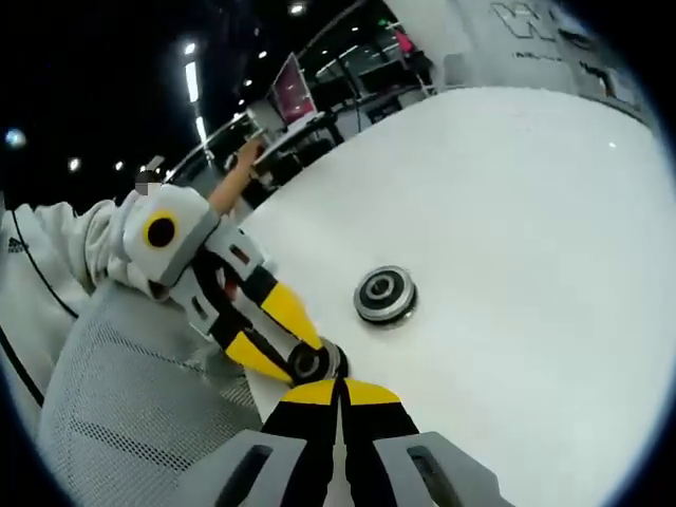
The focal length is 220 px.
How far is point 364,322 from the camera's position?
0.157m

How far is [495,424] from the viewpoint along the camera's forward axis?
0.069 meters

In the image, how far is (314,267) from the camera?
0.236 meters

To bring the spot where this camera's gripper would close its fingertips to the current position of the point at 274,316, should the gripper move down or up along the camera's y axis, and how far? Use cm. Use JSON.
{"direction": "up", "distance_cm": 3.0}

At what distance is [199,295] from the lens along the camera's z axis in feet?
0.490

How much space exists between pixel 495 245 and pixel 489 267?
0.071ft

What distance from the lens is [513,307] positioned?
10.2cm

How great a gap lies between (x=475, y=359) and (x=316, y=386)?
85 millimetres

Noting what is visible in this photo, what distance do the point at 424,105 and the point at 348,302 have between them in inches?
27.64

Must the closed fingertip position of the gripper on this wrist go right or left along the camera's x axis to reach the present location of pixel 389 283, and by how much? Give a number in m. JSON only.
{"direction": "right", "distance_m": 0.028}

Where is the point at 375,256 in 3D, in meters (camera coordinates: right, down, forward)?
(0.031, -0.010, 0.197)

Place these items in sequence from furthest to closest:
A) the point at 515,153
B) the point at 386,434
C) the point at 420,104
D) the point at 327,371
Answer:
the point at 420,104 > the point at 515,153 > the point at 327,371 > the point at 386,434

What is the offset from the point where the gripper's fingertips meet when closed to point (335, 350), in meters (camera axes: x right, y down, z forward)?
(-0.007, -0.010, 0.008)

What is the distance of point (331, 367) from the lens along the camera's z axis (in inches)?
4.93

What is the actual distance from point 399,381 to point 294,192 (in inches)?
17.59

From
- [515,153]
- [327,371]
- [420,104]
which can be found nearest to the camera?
[327,371]

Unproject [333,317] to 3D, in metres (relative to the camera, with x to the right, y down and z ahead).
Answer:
(-0.006, 0.040, 0.176)

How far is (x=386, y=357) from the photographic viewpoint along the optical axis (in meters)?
0.130

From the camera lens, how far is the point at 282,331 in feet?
0.647

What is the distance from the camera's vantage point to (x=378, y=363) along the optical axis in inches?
5.12

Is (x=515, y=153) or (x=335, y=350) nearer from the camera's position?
(x=335, y=350)

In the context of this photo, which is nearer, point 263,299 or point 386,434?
point 386,434

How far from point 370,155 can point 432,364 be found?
0.391 m

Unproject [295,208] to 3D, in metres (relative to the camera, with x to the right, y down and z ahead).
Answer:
(-0.084, -0.108, 0.395)

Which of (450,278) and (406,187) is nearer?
(450,278)

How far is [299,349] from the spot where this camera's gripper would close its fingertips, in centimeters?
3.7

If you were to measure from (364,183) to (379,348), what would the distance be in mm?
251
